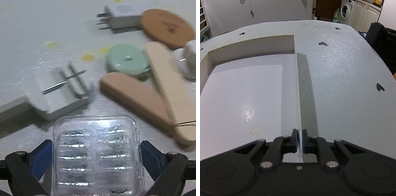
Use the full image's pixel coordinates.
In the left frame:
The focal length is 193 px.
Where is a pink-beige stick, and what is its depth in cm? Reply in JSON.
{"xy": [130, 99], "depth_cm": 18.8}
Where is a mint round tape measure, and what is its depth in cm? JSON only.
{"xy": [127, 61], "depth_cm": 21.5}
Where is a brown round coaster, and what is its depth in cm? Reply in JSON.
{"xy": [168, 28], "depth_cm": 26.8}
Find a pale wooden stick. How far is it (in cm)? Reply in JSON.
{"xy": [174, 91], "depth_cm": 19.7}
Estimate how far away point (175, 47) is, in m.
0.252
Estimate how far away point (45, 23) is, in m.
0.259
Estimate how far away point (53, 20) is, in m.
0.264
